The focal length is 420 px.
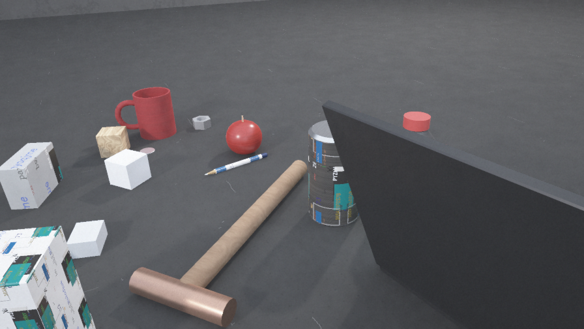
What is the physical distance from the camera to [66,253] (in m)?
0.342

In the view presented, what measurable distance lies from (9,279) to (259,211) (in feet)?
0.937

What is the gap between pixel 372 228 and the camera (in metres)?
0.401

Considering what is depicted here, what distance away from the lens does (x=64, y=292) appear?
332mm

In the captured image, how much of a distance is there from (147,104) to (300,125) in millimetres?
289

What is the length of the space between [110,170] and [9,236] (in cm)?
30.7

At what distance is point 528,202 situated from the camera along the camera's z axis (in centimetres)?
21.5

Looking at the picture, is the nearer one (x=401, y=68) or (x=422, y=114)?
(x=422, y=114)

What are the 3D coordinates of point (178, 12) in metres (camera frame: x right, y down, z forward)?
(-0.644, -0.862, 2.377)

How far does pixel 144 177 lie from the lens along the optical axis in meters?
0.641

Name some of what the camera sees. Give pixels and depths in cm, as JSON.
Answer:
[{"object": "block", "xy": [112, 140], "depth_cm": 71.1}, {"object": "mug", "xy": [150, 113], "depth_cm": 76.1}, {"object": "pen", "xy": [238, 164], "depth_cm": 67.8}]

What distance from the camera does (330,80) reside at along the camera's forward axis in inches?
43.41

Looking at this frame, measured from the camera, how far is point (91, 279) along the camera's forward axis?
17.91 inches

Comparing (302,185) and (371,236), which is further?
(302,185)

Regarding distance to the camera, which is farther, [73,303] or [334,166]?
[334,166]

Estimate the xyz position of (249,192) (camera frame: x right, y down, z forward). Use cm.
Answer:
(-6.1, 4.0, 61.0)

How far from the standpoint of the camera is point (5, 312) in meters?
0.287
